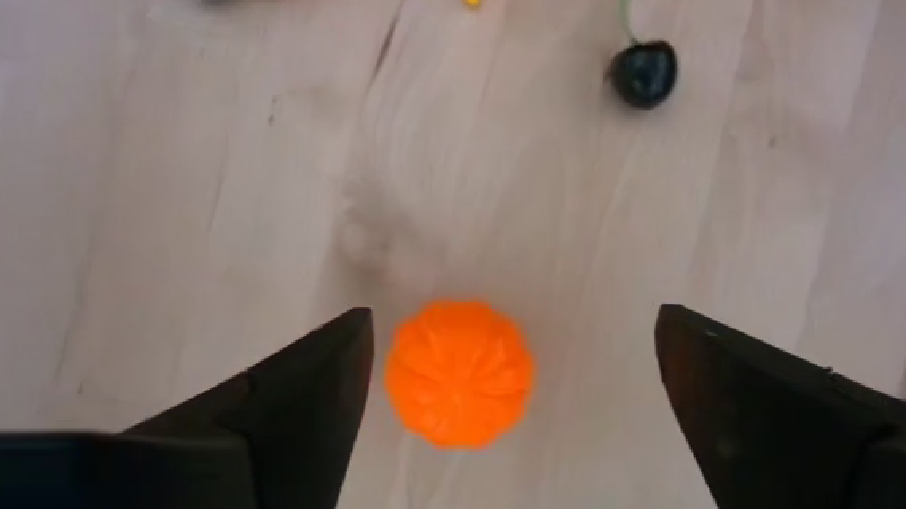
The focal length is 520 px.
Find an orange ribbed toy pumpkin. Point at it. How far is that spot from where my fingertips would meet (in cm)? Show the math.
Where the fingertips would meet: pixel (503, 331), depth ≈ 11.0 cm
Orange ribbed toy pumpkin: pixel (459, 363), depth ≈ 17.2 cm
Forward = object depth - fingertip depth = 17.2 - 11.0 = 6.2 cm
Right of the fingertips ≈ -0.9 cm
Down from the fingertips ≈ 2.2 cm
Distance = √(forward² + right² + down²) = √(6.2² + (-0.9)² + 2.2²) = 6.6 cm
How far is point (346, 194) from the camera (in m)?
0.21
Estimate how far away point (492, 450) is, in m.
0.21
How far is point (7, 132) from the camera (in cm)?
20.5
